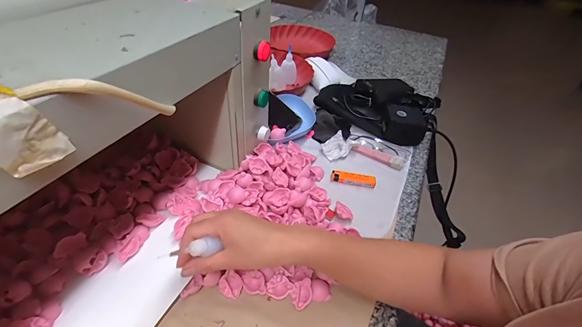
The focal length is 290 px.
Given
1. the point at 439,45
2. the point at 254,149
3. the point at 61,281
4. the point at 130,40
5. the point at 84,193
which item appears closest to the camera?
the point at 130,40

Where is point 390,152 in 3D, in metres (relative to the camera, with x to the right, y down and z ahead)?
(0.206, -0.023, 0.610)

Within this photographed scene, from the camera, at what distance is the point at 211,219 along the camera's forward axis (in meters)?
0.335

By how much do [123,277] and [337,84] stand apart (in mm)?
635

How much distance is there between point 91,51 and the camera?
0.844 feet

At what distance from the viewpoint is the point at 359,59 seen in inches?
39.91

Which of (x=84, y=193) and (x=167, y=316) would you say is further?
(x=84, y=193)

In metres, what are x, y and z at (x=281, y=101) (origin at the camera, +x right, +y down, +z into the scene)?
(-0.021, -0.141, 0.666)

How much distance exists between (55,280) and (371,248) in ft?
1.261

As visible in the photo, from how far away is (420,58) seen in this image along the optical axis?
1.053 metres

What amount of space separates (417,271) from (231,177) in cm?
30.6

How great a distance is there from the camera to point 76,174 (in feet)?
1.437

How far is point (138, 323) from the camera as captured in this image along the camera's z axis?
365mm

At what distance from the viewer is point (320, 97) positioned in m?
0.709

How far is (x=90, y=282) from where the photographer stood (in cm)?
36.4

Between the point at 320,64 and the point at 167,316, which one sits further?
the point at 320,64

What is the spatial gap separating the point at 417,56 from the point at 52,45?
1.086 m

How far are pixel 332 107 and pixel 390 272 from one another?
45.2 centimetres

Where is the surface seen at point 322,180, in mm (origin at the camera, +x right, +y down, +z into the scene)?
(59, 31, 549)

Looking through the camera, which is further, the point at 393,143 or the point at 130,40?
the point at 393,143

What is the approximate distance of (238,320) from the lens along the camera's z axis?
0.362 metres

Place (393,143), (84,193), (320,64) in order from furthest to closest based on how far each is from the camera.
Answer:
(320,64) → (393,143) → (84,193)

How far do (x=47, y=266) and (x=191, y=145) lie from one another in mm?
252
